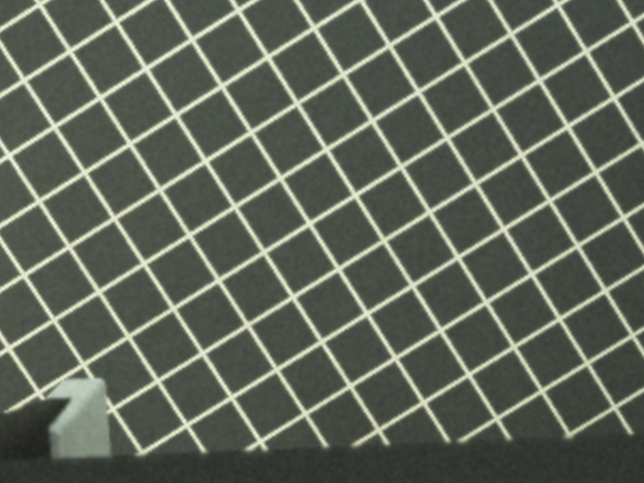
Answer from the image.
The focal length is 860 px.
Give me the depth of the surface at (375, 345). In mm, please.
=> about 252 millimetres
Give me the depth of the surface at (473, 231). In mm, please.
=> about 244 millimetres
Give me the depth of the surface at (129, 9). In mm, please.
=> about 242 millimetres
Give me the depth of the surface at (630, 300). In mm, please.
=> about 244 millimetres
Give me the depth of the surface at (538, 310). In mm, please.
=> about 246 millimetres
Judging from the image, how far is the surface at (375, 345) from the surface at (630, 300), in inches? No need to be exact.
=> about 3 inches
